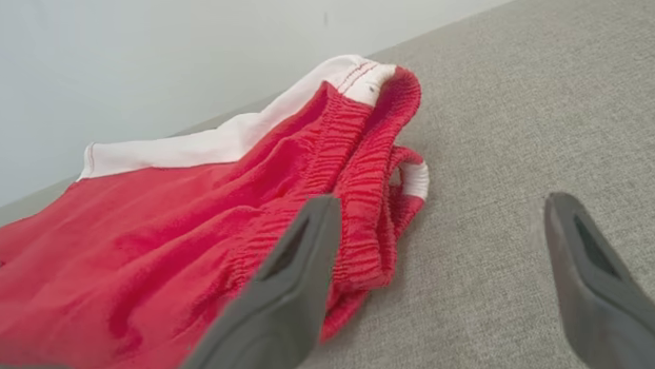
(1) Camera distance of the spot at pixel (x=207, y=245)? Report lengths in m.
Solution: Looks like 0.23 meters.
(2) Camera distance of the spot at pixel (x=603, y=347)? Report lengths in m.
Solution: Looks like 0.07 meters.
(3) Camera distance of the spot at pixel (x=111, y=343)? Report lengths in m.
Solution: Looks like 0.23 meters.
